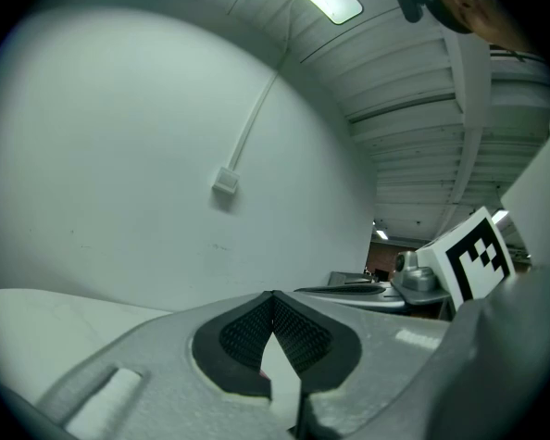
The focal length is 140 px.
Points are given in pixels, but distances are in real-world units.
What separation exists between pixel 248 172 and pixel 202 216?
0.933ft

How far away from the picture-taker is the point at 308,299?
0.088 metres

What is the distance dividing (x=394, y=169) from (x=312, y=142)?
1877 mm

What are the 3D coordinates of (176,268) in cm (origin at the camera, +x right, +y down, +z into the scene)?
(-38.1, 18.5, 45.7)

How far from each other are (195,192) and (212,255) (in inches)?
10.36

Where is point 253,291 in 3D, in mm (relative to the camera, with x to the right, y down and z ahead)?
(-112, 367, 665)

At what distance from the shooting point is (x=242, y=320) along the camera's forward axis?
66 mm

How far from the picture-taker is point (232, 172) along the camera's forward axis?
1.750ft

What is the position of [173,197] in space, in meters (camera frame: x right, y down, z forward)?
(-0.373, -0.084, 0.447)

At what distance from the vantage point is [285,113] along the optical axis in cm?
73.9

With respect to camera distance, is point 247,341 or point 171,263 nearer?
point 247,341

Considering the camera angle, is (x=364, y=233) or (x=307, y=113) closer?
(x=307, y=113)

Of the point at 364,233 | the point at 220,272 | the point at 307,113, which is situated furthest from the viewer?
the point at 364,233

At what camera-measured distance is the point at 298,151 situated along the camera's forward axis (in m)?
0.813

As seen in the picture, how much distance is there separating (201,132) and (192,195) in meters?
0.270

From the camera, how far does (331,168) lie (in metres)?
1.037

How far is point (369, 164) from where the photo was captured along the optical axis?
5.535 feet

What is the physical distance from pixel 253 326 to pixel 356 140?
1.850m

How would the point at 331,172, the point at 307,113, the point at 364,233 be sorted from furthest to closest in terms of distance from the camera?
1. the point at 364,233
2. the point at 331,172
3. the point at 307,113

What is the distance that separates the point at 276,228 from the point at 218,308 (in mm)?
665

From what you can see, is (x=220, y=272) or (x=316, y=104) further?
(x=316, y=104)

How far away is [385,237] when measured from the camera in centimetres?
452.1

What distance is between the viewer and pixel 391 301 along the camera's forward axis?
0.253 ft
